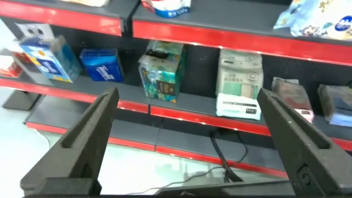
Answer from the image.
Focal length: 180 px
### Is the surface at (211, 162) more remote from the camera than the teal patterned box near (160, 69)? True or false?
true

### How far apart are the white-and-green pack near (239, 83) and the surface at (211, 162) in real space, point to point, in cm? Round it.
56

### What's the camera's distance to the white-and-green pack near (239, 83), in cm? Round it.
72

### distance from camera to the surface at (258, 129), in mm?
728

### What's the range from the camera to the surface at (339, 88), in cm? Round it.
77

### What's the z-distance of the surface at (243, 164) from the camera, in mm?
1037

